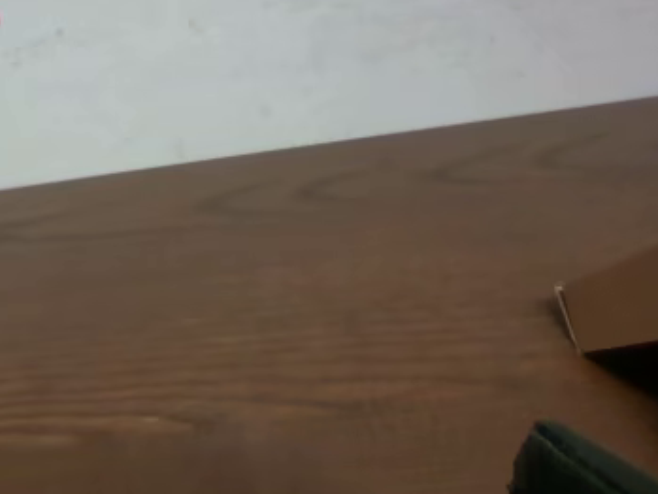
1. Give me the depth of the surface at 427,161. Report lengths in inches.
about 22.5 inches
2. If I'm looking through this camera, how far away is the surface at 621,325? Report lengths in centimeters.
about 31.9 centimeters
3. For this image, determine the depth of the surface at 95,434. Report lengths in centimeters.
about 31.6 centimeters
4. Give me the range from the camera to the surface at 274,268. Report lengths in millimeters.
about 441 millimeters
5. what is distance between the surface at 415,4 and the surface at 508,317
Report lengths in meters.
about 0.304 meters
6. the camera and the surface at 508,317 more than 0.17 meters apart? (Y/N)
Y
